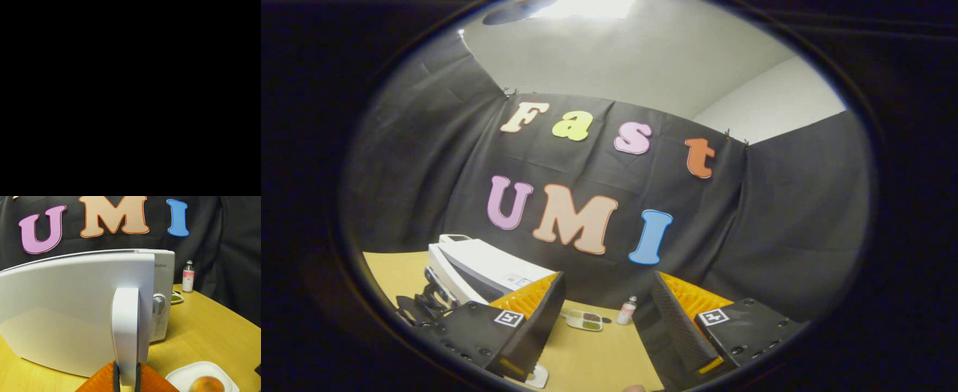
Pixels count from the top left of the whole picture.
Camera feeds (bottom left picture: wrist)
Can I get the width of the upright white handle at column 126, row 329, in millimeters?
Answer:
Roughly 19 mm.
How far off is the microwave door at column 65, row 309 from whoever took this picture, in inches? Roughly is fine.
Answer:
5 in from the camera.
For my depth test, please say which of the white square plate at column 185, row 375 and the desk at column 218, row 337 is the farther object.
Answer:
That's the desk.
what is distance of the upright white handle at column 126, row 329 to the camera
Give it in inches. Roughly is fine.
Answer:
About 4 in from the camera.
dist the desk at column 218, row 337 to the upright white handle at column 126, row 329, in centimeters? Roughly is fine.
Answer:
My estimate is 36 cm.
